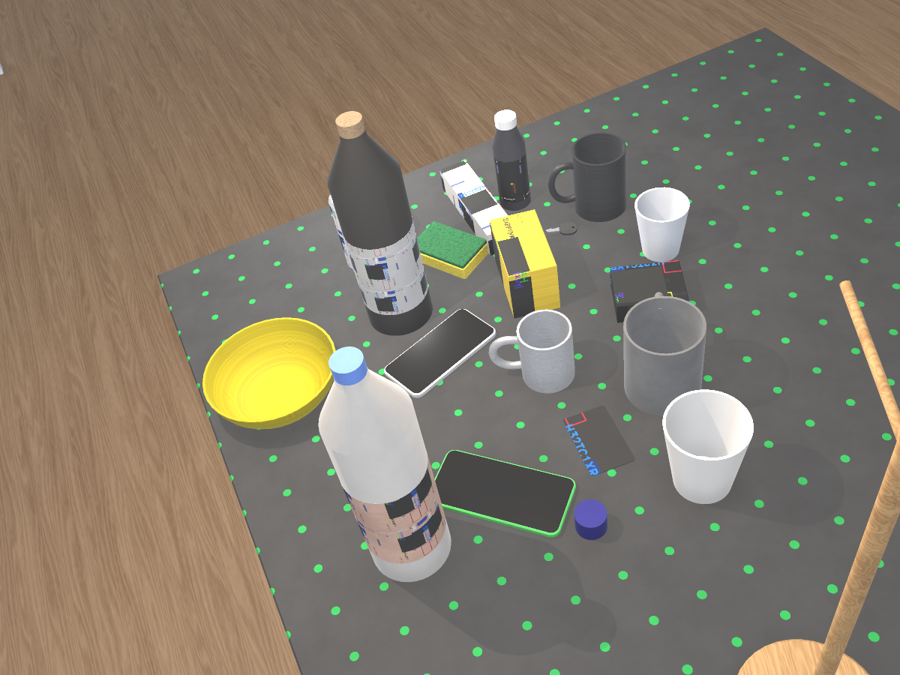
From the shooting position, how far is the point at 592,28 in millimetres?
3158

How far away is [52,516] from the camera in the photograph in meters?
2.09

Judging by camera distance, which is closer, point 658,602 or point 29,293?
point 658,602

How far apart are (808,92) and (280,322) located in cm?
89.8

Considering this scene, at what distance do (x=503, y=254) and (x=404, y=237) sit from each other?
14.1 centimetres

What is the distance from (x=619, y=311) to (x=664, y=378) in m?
0.16

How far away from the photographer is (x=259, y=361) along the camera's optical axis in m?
1.20

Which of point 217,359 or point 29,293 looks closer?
point 217,359

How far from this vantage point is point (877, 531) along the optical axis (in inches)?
22.66

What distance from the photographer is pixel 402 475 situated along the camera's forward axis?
838 millimetres

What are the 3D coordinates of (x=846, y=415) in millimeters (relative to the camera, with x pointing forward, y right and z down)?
(1029, 445, 87)

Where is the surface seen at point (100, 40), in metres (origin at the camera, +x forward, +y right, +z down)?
(3.641, -1.388, -1.179)

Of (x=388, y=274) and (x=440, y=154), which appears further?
(x=440, y=154)

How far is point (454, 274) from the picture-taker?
1.27m

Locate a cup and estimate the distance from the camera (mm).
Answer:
(706, 436), 996 mm

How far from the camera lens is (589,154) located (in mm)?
1305

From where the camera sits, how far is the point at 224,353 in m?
1.18

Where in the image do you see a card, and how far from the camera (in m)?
(598, 440), 1.054 m

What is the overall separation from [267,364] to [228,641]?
0.86 metres
